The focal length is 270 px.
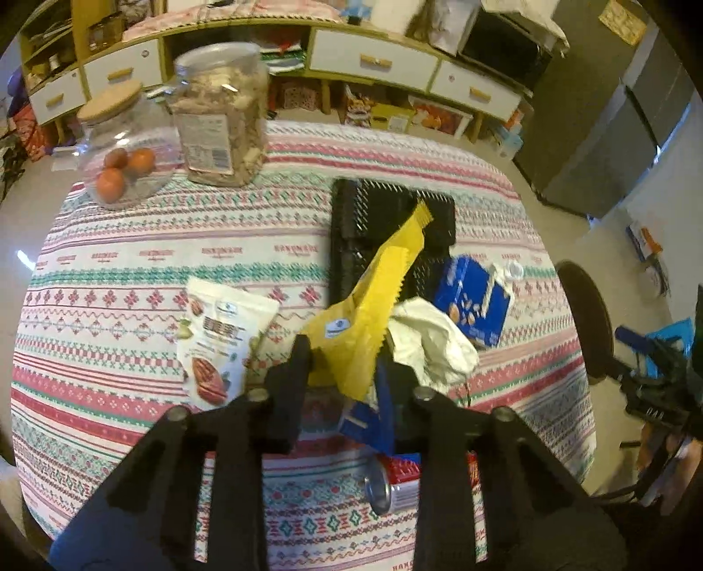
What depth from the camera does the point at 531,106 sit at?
0.908 metres

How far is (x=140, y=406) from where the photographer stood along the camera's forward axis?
152 mm

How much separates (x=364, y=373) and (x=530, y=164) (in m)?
1.504

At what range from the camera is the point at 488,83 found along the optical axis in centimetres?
79.2

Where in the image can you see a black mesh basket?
[352,211]

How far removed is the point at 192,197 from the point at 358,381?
26.1 cm

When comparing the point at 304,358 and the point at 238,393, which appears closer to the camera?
the point at 304,358

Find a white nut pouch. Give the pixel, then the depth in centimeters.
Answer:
(220, 334), 18.6 centimeters

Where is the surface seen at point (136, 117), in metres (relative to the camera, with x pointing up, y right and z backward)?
(0.167, -0.213, -0.185)

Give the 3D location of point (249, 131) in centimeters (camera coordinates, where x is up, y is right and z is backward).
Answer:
(14.9, -9.3, -23.9)

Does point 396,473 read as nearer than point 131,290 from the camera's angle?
Yes

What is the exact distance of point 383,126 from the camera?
3.051 feet

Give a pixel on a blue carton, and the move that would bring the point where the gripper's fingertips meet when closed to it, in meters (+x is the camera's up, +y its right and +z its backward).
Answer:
[472, 299], offset (0.016, 0.108, -0.070)

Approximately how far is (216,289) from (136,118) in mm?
212

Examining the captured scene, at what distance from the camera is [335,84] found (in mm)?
846

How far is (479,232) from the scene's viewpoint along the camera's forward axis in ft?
1.057

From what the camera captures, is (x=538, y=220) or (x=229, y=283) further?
(x=538, y=220)

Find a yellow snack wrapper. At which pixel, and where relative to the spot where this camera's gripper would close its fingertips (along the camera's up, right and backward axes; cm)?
(374,290), offset (2.8, 1.6, 1.0)

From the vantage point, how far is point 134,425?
0.143m

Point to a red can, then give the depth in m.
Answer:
(396,479), 0.132 m

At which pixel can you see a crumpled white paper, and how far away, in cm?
(433,336), 15.9 cm

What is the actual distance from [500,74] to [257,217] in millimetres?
1157

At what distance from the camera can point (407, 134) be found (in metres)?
1.007
